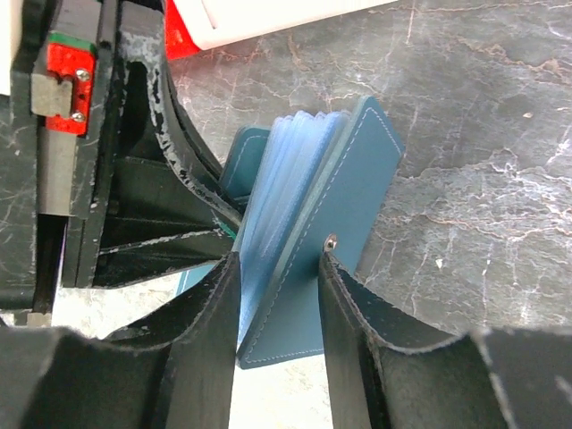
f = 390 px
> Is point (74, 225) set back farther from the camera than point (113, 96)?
yes
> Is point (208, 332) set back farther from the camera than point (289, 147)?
no
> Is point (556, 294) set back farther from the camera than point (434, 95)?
no
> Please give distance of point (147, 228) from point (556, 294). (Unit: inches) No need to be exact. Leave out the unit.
7
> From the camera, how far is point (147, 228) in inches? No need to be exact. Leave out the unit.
6
